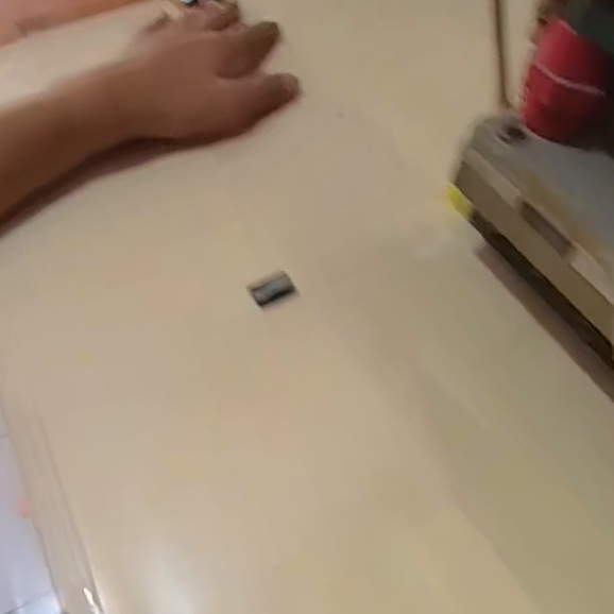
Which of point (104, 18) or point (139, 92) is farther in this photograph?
point (104, 18)

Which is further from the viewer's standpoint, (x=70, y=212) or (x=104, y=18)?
(x=104, y=18)

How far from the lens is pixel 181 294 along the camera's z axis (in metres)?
0.375

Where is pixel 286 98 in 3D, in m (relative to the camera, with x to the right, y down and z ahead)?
(-0.014, -0.144, 0.420)

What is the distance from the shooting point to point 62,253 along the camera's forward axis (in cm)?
34.3

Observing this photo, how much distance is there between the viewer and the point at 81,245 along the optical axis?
1.133 ft

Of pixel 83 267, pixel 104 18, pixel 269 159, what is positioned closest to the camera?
pixel 83 267

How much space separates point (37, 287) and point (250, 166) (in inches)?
5.84

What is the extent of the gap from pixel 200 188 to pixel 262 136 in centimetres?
5.8

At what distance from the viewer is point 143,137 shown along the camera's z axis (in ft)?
1.258

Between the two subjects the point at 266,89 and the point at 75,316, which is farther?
the point at 266,89

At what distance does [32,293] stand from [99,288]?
0.120ft

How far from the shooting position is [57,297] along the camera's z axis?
35.3cm

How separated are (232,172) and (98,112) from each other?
8.6 centimetres

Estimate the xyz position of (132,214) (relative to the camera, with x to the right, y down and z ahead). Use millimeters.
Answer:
(-103, -55, 357)

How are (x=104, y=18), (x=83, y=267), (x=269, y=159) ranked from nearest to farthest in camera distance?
(x=83, y=267) → (x=269, y=159) → (x=104, y=18)

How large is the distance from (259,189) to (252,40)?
12.9 cm

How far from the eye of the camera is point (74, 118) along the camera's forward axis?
350mm

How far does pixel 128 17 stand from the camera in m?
0.487

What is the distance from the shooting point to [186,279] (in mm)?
372

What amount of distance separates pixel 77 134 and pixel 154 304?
11.0 cm

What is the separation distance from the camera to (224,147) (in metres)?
0.392

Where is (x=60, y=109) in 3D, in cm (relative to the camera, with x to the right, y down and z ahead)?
(-13.9, -11.1, 34.2)
